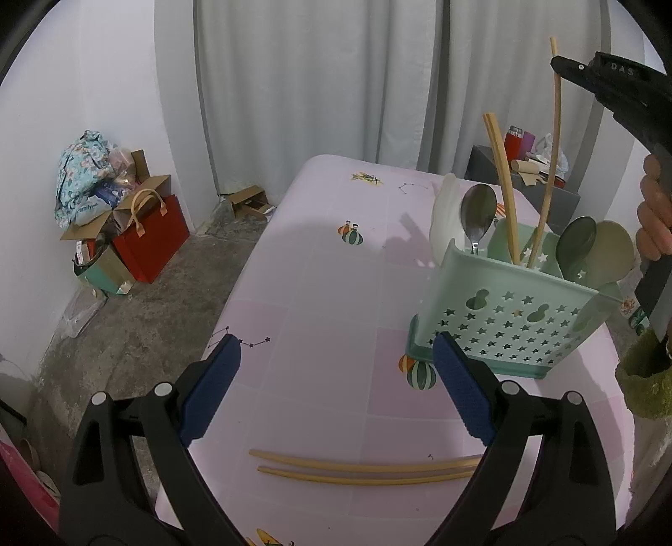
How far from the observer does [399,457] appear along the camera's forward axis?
0.601ft

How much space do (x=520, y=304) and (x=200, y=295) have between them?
1010 mm

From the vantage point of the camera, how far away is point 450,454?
0.180 meters

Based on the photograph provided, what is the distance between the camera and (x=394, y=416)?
0.700ft

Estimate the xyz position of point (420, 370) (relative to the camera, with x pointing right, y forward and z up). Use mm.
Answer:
(89, 247, -110)

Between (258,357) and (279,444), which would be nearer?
(279,444)

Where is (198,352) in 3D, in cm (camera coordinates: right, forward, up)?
(-46.3, 73.8, -28.7)

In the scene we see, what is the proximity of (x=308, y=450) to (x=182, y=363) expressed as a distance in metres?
0.726

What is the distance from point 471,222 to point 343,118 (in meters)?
1.040

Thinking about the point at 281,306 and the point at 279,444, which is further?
the point at 281,306

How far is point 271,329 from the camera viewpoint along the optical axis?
11.05 inches

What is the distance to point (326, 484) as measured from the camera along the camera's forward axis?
165 millimetres

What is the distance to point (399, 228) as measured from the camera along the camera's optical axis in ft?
1.374

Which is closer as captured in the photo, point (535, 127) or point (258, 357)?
point (258, 357)

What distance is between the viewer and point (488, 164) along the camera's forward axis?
3.144 ft

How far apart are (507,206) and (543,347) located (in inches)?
5.57

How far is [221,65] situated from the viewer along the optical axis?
33.45 inches

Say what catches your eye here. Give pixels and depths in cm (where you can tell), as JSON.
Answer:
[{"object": "pink table", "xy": [327, 294], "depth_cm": 31.9}, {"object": "green spoon", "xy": [577, 240]}, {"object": "metal spoon", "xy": [476, 214], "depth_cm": 18.3}, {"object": "pale green star-punched caddy", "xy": [503, 310], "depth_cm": 16.4}, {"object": "beige spoon", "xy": [609, 251]}, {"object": "single wooden chopstick", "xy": [552, 168]}]
